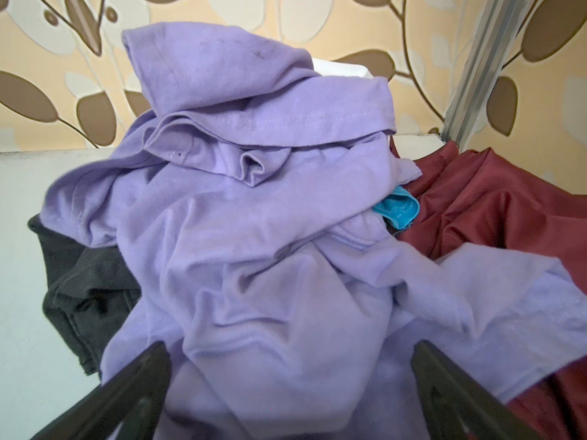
Question: Depth estimate for the spot at (327,123), please.
A: 7.1 cm
B: 10.7 cm
C: 4.7 cm
D: 16.1 cm
Answer: D

Question: So how far is the spot at (427,50) from the spot at (327,123)?
A: 13.6 cm
B: 33.8 cm
C: 21.5 cm
D: 53.3 cm
Answer: B

Question: How far into the scene is the spot at (33,185), counting from the camera?
A: 23.2 cm
B: 34.8 cm
C: 15.5 cm
D: 10.3 cm
Answer: B

Question: Answer this for the image: the spot at (422,77) closer to the camera than the spot at (570,55)?
A: No
B: Yes
Answer: A

Question: Which is the more distant of the spot at (579,242) and the spot at (427,50)?
A: the spot at (427,50)
B: the spot at (579,242)
Answer: A

Question: What's the camera depth reading for the spot at (550,56)?
A: 16.4 cm
B: 55.4 cm
C: 8.9 cm
D: 30.1 cm
Answer: D

